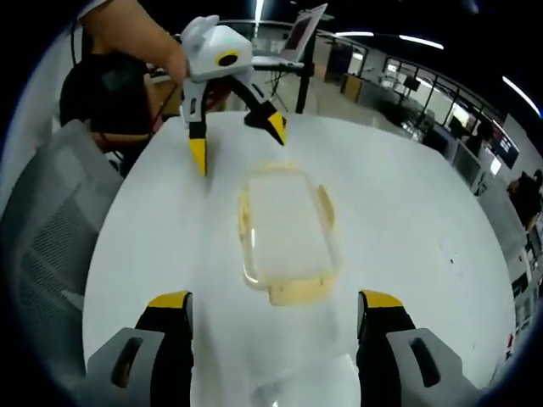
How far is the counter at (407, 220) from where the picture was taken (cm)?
25.8 cm, roughly.
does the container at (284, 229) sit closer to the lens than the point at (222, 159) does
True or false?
true
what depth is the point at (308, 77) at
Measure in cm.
Estimated at 58.3 cm.
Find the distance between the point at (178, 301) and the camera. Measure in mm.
Roughly 83 mm.
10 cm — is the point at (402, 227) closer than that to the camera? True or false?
false
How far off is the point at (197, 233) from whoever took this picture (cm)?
That's 20.1 cm.
